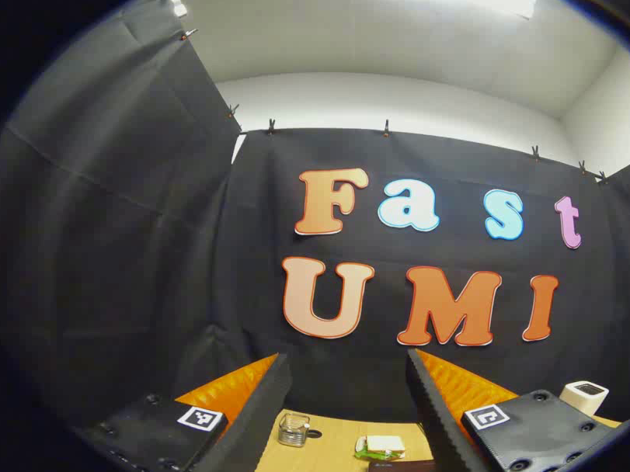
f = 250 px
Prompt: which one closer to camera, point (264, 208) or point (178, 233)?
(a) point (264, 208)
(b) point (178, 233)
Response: b

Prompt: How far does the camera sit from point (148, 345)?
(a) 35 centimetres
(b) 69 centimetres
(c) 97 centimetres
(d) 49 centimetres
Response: d

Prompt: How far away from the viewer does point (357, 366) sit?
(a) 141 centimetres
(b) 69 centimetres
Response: b

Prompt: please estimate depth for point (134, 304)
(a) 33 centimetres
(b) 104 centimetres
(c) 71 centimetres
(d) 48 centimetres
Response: d

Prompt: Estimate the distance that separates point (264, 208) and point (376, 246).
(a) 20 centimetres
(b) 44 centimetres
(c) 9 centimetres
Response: b

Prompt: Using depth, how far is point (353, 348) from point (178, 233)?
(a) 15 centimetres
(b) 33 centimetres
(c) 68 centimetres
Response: c

